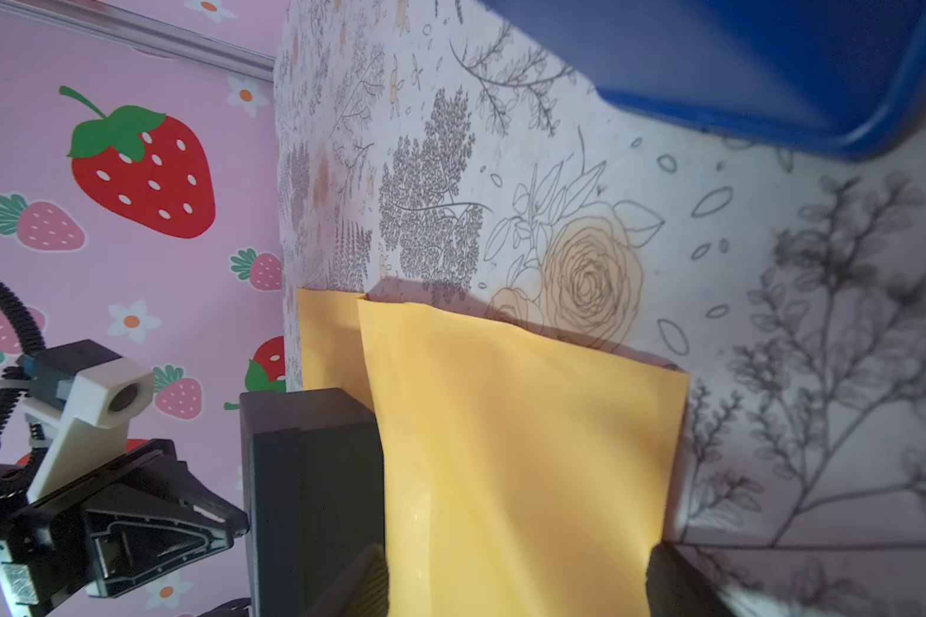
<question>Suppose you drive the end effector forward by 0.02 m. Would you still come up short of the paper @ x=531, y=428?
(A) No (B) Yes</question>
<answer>(B) Yes</answer>
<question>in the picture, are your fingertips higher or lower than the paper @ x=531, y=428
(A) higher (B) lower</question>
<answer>(B) lower</answer>
